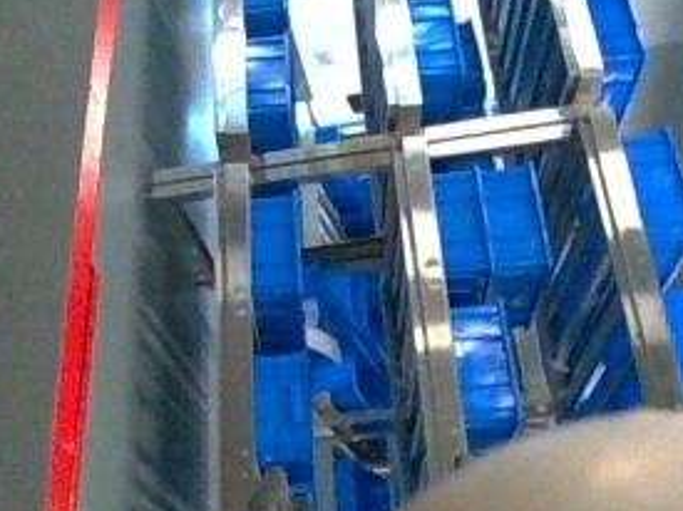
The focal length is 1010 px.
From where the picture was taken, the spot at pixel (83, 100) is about 51.0 centimetres away.
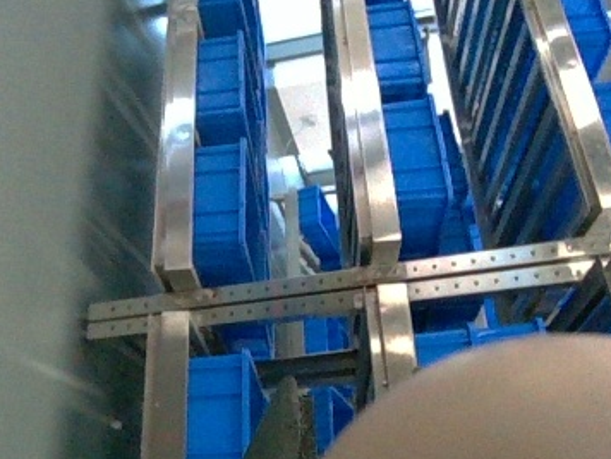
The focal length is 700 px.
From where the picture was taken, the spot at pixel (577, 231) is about 181.9 centimetres away.
